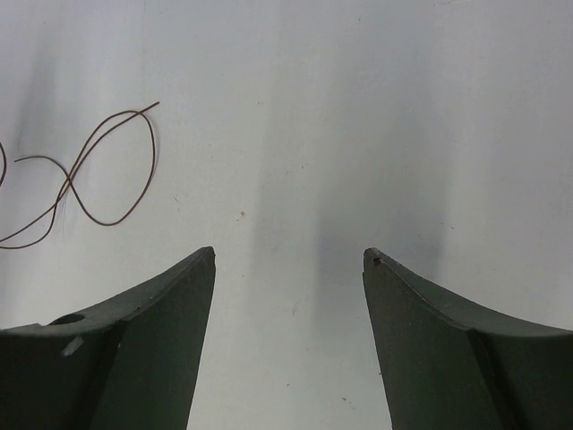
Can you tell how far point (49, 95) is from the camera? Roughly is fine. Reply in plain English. The distance between the camera and point (49, 95) comes out to 16 inches.
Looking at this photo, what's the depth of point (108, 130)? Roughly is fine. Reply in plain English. The z-distance from the camera to point (108, 130) is 14 inches.
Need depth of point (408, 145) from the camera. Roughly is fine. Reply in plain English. Measured from the camera, point (408, 145) is 9 inches away.
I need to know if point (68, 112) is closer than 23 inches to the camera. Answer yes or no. Yes
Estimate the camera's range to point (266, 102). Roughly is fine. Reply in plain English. The camera sees point (266, 102) at a depth of 11 inches.
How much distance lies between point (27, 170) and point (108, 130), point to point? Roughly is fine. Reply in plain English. The estimated distance from point (108, 130) to point (27, 170) is 5 inches.
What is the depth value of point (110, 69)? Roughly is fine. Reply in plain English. Point (110, 69) has a depth from the camera of 14 inches.
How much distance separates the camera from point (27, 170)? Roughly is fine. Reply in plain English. The camera is separated from point (27, 170) by 16 inches.
